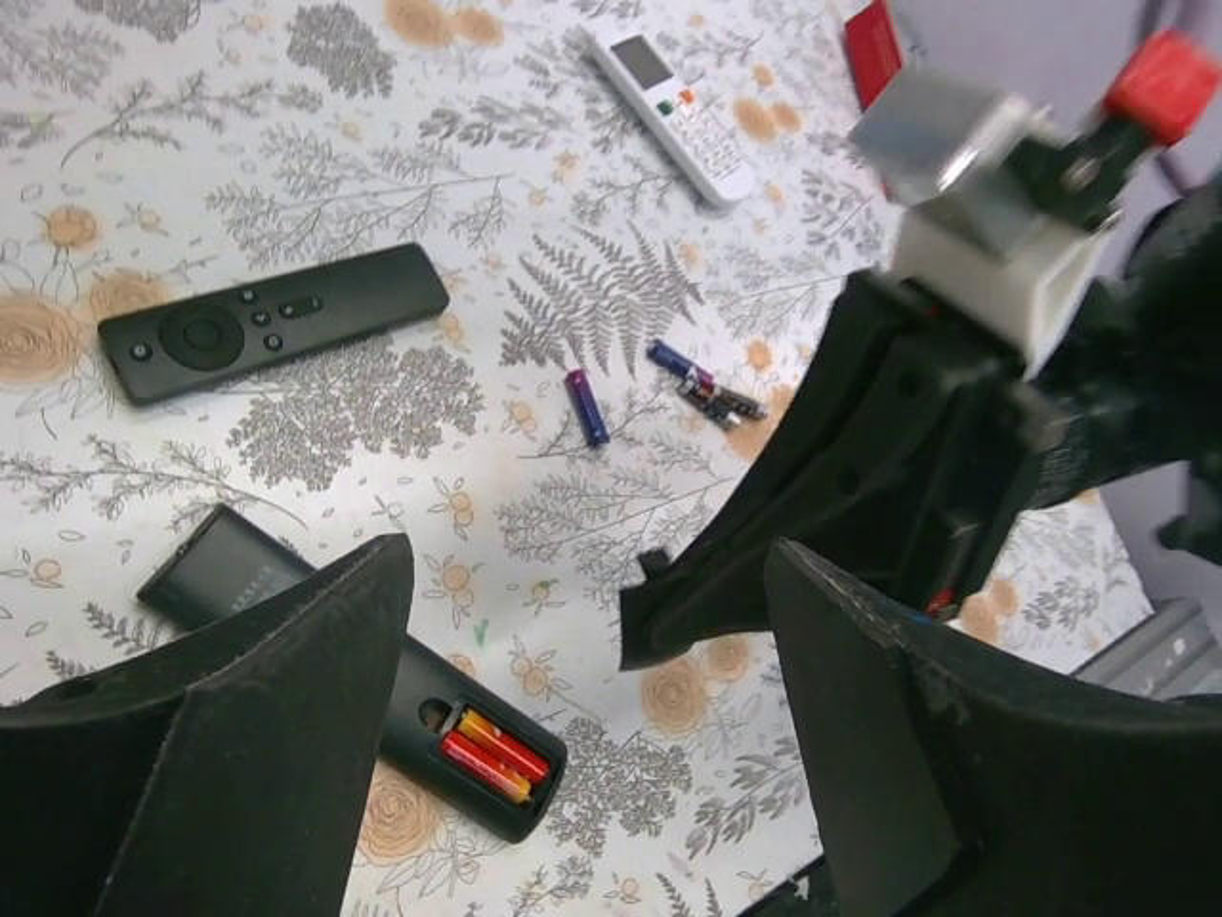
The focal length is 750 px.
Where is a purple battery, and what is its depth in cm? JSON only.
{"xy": [579, 383], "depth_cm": 40.4}
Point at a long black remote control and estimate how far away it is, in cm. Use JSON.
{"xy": [188, 344], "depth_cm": 30.7}
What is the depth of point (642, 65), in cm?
49.4
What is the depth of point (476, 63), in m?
0.451
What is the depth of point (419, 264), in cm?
37.3
